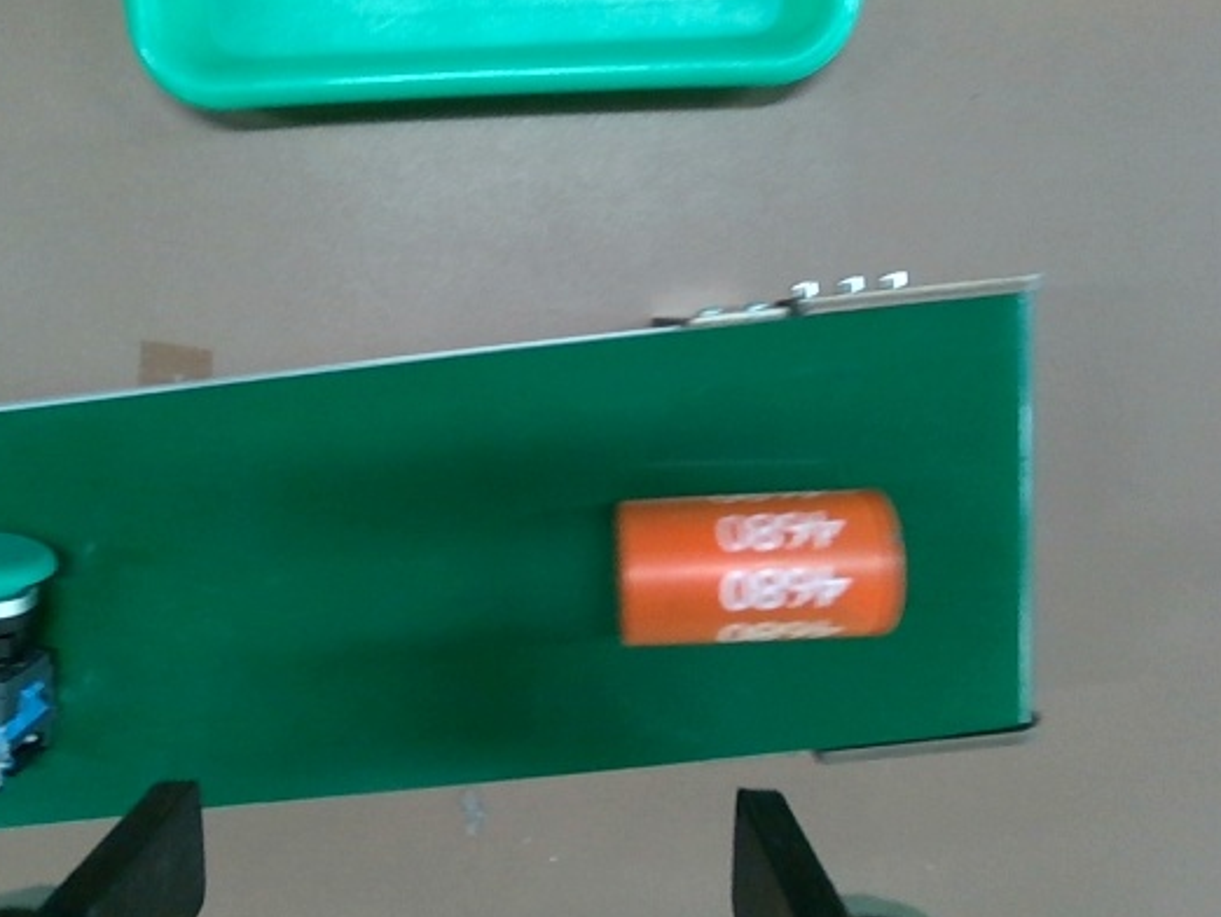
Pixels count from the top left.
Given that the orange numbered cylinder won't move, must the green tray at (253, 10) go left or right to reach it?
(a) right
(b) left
(a) right
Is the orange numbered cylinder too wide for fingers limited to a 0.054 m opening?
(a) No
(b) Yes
(a) No
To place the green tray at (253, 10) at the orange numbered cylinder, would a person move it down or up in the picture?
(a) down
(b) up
(a) down
